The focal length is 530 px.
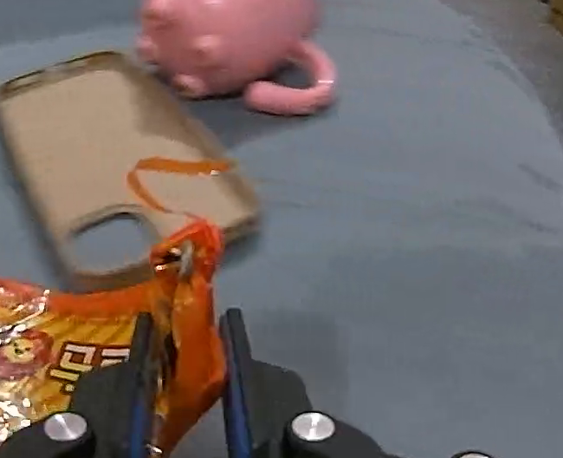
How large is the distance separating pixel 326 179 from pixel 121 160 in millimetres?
87

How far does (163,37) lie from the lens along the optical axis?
235 mm

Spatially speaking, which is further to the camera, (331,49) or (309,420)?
(331,49)

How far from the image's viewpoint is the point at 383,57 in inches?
12.14

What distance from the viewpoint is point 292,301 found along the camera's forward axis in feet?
0.579

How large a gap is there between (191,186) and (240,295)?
0.175 feet

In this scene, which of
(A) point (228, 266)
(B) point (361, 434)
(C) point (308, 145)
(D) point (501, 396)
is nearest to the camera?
(B) point (361, 434)

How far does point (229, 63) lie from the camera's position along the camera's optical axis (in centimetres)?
23.5

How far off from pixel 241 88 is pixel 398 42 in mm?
130

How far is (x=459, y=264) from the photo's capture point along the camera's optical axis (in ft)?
0.646

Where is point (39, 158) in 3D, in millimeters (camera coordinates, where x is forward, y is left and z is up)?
(208, 102, 29)

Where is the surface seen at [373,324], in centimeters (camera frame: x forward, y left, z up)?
(17.4, -3.1, -3.2)

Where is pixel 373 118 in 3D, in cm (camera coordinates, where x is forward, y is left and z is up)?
(26.2, -4.7, 5.4)

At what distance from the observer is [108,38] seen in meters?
0.284

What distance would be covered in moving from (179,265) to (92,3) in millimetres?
243

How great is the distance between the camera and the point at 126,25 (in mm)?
295

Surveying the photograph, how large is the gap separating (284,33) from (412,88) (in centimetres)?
8.5

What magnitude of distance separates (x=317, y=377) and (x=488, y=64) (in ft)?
0.843

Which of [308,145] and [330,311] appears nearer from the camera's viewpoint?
[330,311]

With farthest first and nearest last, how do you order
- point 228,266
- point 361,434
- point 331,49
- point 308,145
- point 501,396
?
point 331,49 → point 308,145 → point 228,266 → point 501,396 → point 361,434

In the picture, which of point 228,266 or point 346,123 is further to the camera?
point 346,123

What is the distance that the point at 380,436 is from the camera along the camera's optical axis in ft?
0.479

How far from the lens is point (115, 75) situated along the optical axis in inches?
10.22
